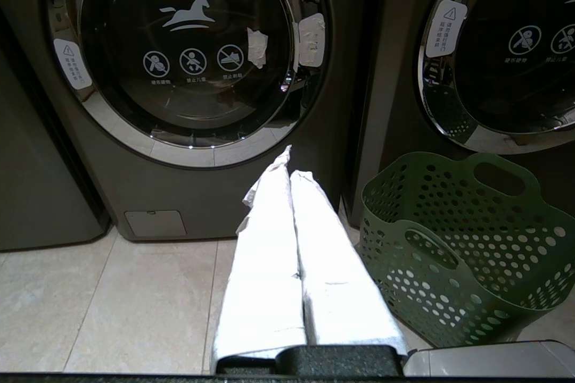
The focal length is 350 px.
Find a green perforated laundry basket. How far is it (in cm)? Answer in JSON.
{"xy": [469, 244], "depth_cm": 85.4}
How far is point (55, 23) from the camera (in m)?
0.631
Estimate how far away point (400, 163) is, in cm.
84.2
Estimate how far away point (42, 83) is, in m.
0.736
